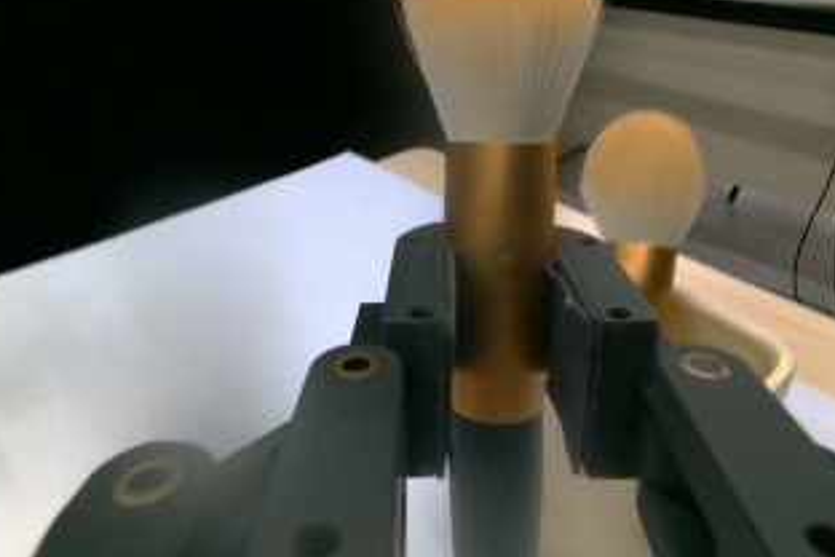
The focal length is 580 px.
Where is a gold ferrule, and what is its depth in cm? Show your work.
Position in the image: (501, 175)
Opposite edges: (500, 143), (500, 421)
Span in pixels = 421 − 143 = 278 px
Real span ≈ 4.3 cm
Distance from the camera = focal length × real span / span in pixels = 580 × 4.3 / 278 = 9.0 cm
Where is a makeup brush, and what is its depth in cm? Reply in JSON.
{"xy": [501, 49], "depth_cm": 8.2}
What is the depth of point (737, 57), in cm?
131.3
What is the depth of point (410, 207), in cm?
53.0
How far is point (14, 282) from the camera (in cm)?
45.7
